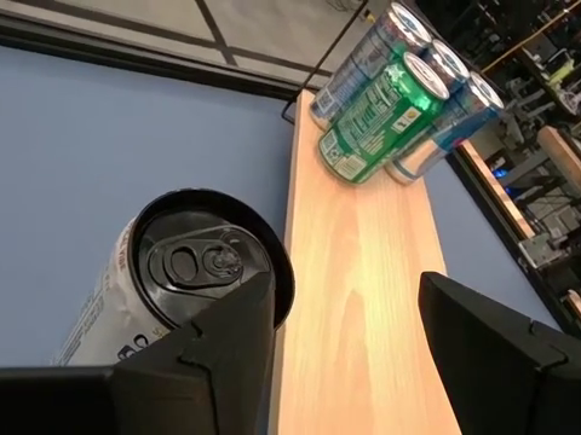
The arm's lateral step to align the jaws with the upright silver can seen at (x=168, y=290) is 49 mm left.
